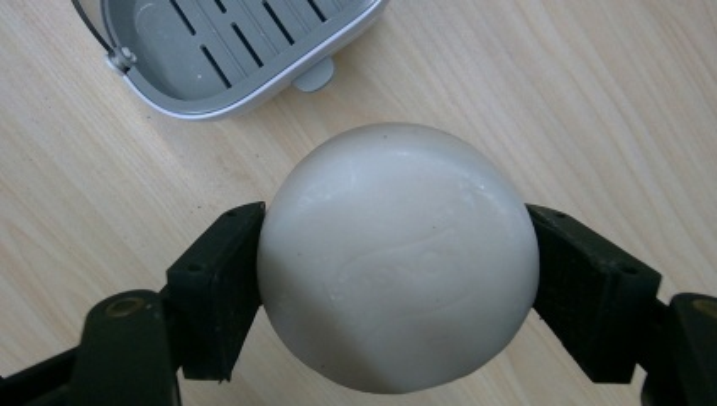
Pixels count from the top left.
The dish located at (229, 51) is at a depth of seven inches.
The distance from the camera to the spot at (323, 384) is nine inches.
Depth-wise, the spot at (308, 374) exceeds the spot at (624, 323) by six inches.
The spot at (526, 361) and the dish located at (229, 51) sit about nine inches from each other.
Going straight from the spot at (308, 374) to the spot at (447, 295) covers seven inches.
Looking through the camera, the spot at (349, 71) is about eight inches away.
